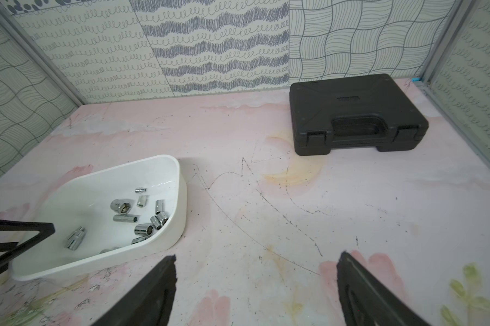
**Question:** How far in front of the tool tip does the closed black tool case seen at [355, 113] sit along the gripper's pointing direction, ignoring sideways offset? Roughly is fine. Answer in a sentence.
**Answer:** Along the gripper's pointing direction, the closed black tool case seen at [355, 113] lies ahead of the fingertips by 12 inches.

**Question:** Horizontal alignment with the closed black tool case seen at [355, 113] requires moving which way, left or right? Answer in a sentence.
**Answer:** The closed black tool case seen at [355, 113] is positioned to the gripper's right.

